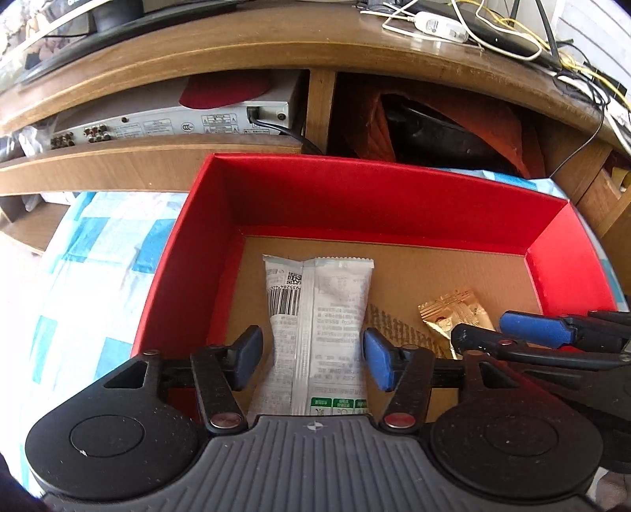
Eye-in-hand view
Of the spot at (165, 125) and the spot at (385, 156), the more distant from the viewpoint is the spot at (385, 156).
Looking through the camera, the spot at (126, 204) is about 24.1 centimeters away.
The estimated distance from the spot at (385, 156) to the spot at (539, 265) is 19.0 centimeters.
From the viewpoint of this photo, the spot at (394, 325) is 18.6 centimeters away.
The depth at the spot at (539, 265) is 21.0 centimeters.
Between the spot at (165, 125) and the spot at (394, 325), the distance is 27.0 centimeters.
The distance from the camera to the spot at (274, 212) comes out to 20.6 centimeters.
